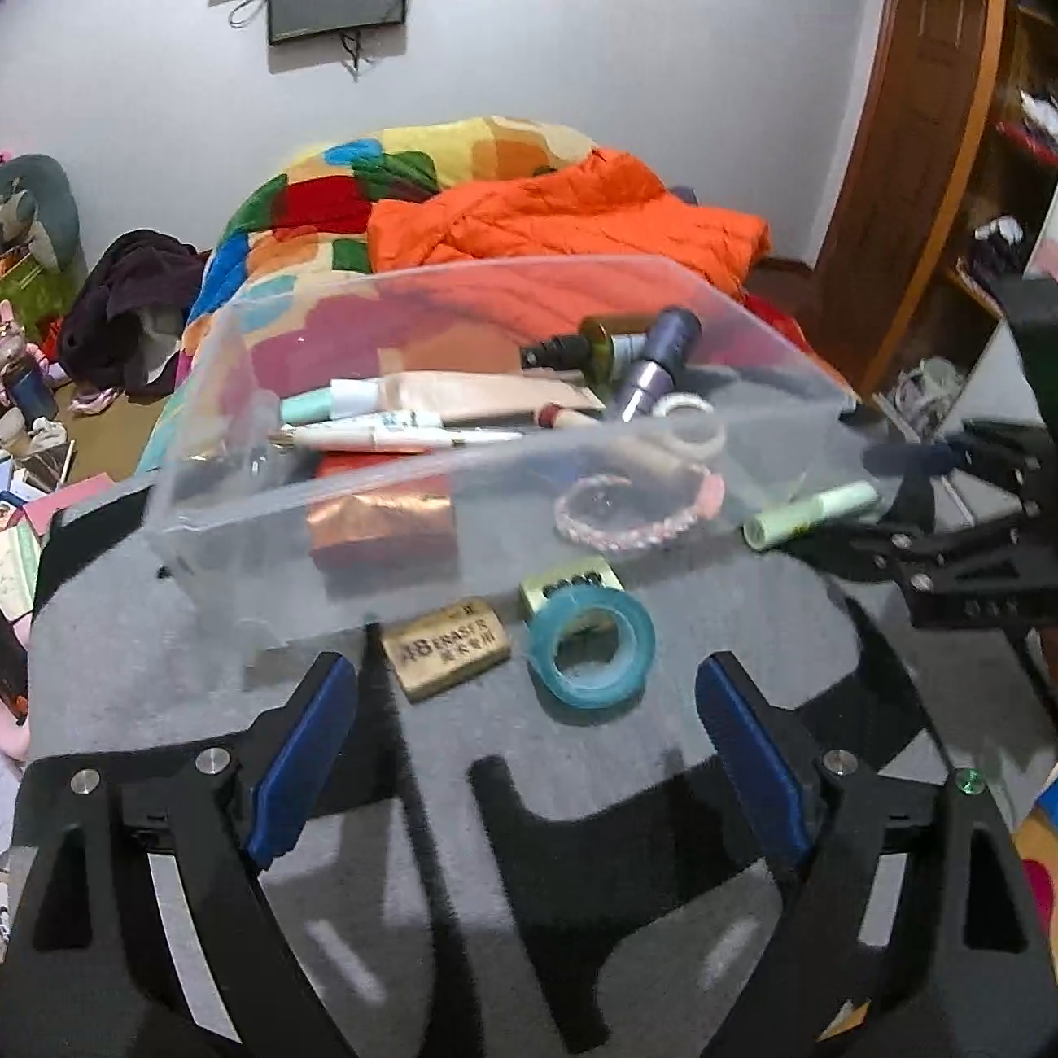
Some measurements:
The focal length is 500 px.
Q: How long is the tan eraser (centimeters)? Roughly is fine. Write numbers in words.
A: four centimetres
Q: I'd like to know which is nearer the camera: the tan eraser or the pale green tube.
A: the tan eraser
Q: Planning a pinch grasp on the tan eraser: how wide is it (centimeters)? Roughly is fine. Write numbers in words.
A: three centimetres
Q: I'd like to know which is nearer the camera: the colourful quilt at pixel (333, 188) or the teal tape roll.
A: the teal tape roll
